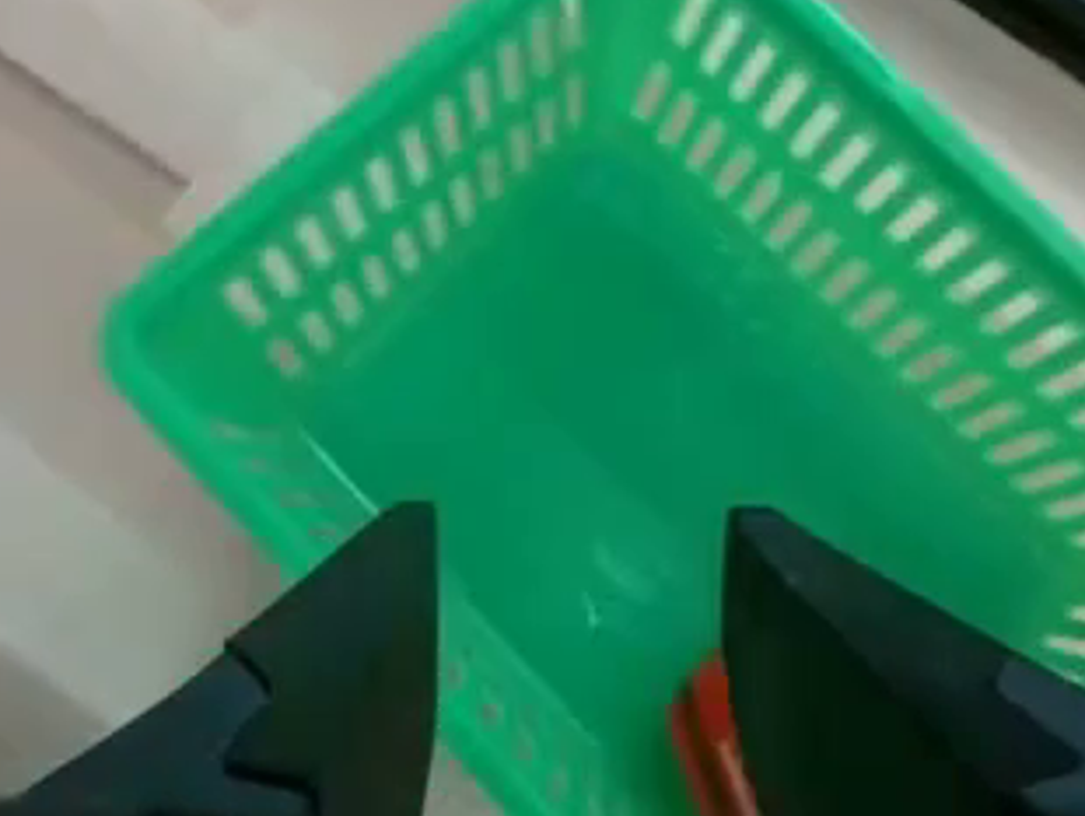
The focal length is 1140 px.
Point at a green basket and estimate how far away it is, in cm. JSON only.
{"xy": [638, 281], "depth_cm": 21.4}
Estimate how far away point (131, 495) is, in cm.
20.5
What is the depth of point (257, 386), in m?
0.188
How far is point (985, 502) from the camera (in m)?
0.205
